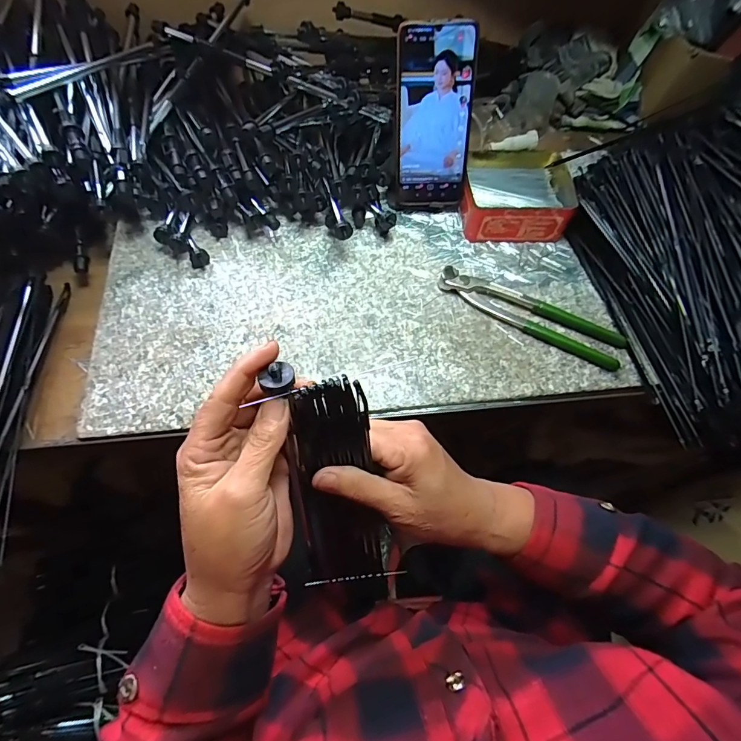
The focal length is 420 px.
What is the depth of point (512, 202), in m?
0.482
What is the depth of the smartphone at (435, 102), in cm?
44.9
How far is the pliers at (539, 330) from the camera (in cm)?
44.2
